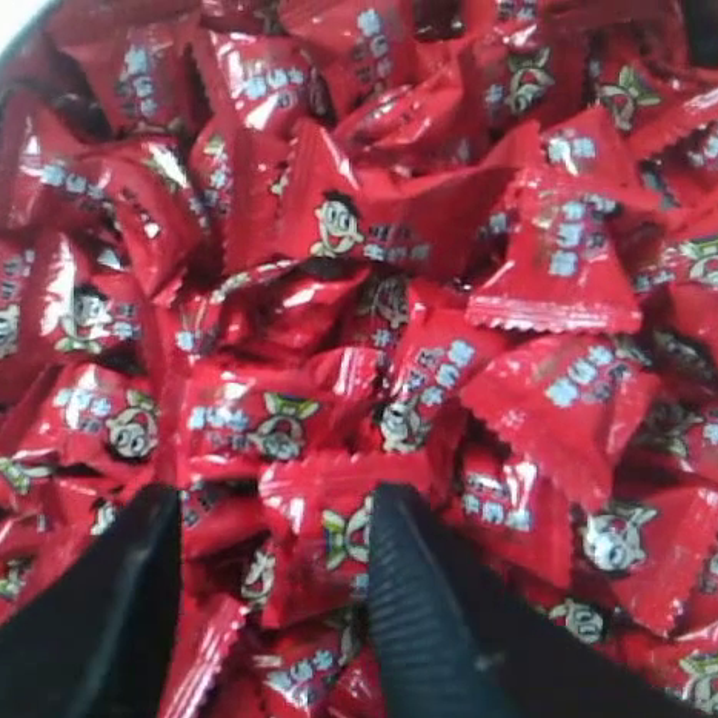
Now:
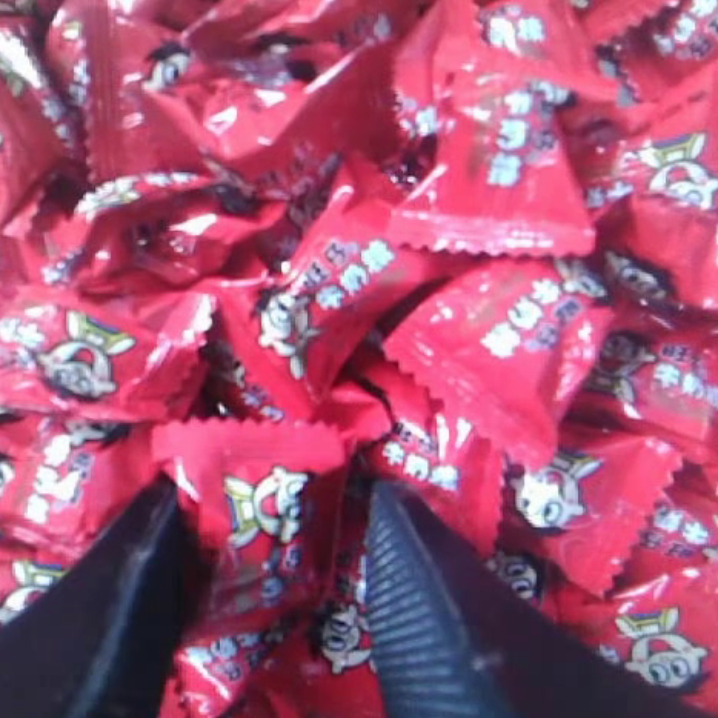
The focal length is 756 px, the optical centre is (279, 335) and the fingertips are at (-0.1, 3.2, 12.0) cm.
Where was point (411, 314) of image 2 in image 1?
[484, 369]
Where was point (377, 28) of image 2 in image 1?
[460, 150]
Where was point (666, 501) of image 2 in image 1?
out of view
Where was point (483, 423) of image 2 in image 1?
[546, 465]
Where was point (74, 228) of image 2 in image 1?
[214, 297]
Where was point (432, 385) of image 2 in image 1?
[501, 429]
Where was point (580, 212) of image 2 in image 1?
[628, 297]
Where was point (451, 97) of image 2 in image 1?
[518, 208]
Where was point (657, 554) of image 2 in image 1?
[715, 599]
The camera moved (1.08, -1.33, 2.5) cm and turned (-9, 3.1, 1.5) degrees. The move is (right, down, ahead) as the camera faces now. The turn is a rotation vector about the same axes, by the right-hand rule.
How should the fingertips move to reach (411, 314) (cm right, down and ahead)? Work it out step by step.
In image 1: (484, 369)
Lens distortion: small
Corrected for the turn = (484, 369) rotated by (9, -3.1, -1.5) degrees = (441, 245)
Parallax in y = 245 - 314 = -69 px
Pixels from centre = 245 - 335 = -90 px
Depth = (focal length * move down - pixels from centre * move ahead) / parallax = (756 * (-1.33) - (-90) * 2.5) / (-69) = (-1005.48 - (-225)) / (-69) = -780.48 / (-69) = 11.3 cm
Right of the camera = (x - centre x) * depth / focal length = (411 - 279) * 11.3 / 756 = 2.0 cm
Down from the camera = (y - centre y) * depth / focal length = (314 - 335) * 11.3 / 756 = -0.3 cm
From the fingertips = (right, down, depth) - fingertips = (2.0, -0.3, 11.3) - (-0.1, 3.2, 12.0) = (2.1, -3.5, -0.7) cm
Is that point where the fingertips would close? no
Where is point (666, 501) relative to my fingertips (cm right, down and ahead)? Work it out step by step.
In image 1: out of view, so can't triangulate
Depth by eye ≈ 12.9 cm
Right of the camera = (x - centre x) * depth / focal length = (666 - 279) * 12.9 / 756 = 6.6 cm
Down from the camera = (y - centre y) * depth / focal length = (501 - 335) * 12.9 / 756 = 2.8 cm
From the fingertips = (right, down, depth) - fingertips = (6.6, 2.8, 12.9) - (-0.1, 3.2, 12.0) = (6.7, -0.4, 0.9) cm
Is that point where the fingertips would close? no
